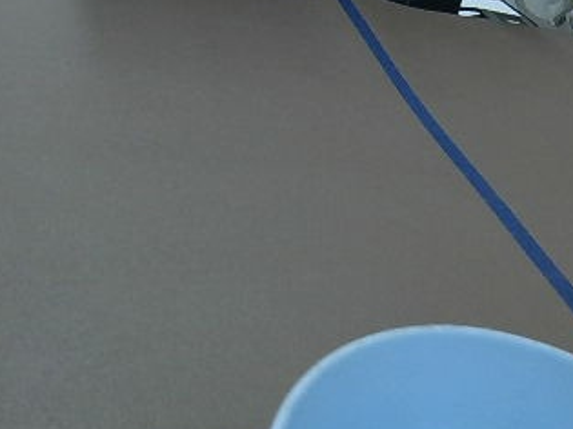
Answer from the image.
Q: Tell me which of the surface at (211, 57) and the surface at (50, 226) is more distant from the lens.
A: the surface at (211, 57)
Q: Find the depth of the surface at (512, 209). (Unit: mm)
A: about 368 mm
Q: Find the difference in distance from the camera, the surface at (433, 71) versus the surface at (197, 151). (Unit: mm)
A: about 141 mm
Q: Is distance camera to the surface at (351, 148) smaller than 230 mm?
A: no
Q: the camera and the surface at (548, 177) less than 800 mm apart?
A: yes
